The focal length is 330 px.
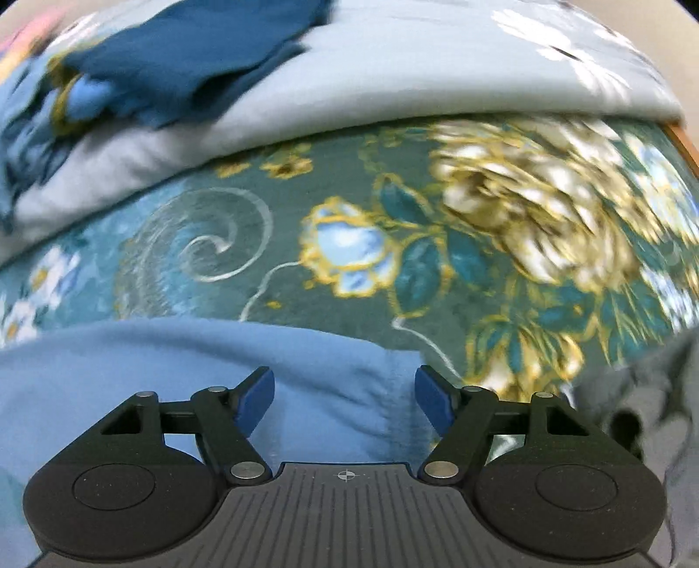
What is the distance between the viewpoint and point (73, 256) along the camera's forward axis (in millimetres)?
249

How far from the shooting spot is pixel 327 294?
0.229 metres

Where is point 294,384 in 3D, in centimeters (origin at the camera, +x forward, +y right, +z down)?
(19.2, -3.2, 5.1)

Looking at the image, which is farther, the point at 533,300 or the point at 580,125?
the point at 580,125

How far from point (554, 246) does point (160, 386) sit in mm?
339

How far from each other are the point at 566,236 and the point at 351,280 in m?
0.203

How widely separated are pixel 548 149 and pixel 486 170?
109 mm

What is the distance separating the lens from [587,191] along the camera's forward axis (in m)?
0.268

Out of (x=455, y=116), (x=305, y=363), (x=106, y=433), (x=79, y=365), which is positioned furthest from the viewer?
(x=455, y=116)

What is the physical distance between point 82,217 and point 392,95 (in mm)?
339

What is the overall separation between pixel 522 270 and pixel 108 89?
15.81 inches

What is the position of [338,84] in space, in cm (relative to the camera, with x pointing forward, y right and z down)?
(25.2, -0.7, -19.8)

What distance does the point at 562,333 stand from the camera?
8.44 inches

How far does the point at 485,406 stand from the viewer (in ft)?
0.275

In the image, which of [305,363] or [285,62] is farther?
[285,62]

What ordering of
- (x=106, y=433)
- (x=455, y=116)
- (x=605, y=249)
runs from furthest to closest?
(x=455, y=116) → (x=605, y=249) → (x=106, y=433)

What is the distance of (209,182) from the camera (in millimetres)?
268

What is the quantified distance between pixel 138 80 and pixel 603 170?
1.653ft

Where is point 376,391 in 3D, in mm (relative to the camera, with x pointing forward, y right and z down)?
(179, 17, 51)

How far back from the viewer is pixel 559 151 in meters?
0.288

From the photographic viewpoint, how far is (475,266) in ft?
0.768

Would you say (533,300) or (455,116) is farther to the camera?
(455,116)

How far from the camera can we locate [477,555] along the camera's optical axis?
1.38 inches
